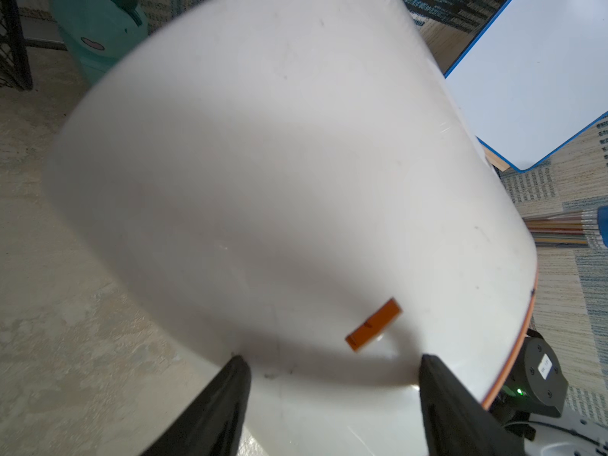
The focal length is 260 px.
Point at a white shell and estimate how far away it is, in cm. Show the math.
Location: (280, 178)
Edge pixels: (161, 29), (488, 405)
Size in pixels = √((488 - 161)² + (405 - 29)²) = 498 px
Actual size ≈ 16.9 cm
Distance from the camera = focal length · actual size / size in pixels = 260 · 16.9 / 498 = 8.8 cm
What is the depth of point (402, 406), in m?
0.096
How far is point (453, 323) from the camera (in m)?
0.100
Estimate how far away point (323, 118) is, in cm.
8.4
